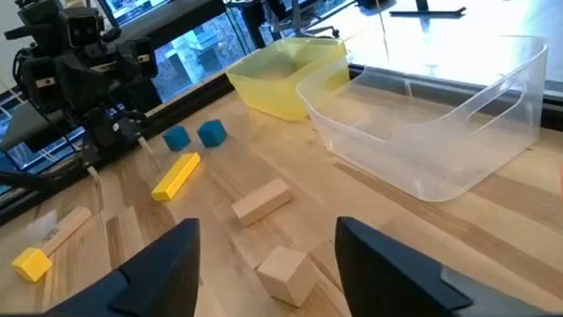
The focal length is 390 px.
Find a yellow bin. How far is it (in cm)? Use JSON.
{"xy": [267, 63], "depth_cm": 72.1}
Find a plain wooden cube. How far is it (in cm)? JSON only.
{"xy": [285, 269], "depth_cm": 29.2}
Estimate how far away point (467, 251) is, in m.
0.27
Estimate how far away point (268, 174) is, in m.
0.47
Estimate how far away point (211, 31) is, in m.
2.90
